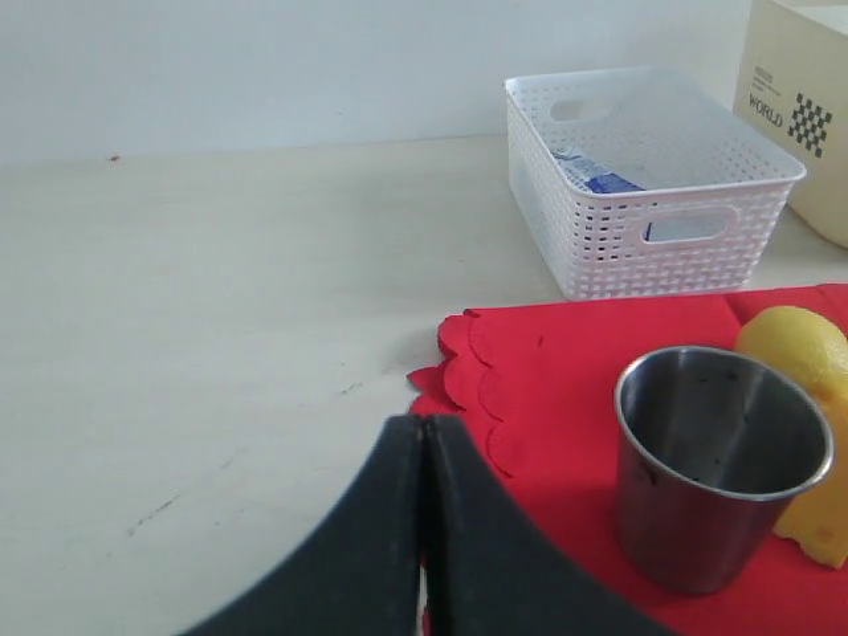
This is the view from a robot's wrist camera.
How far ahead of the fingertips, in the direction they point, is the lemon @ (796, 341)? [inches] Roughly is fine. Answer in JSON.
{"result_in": 8}
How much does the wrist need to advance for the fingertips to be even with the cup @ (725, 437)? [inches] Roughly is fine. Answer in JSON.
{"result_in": 6}
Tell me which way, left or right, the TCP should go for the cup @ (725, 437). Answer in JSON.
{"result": "right"}
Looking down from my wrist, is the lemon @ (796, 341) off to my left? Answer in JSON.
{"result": false}
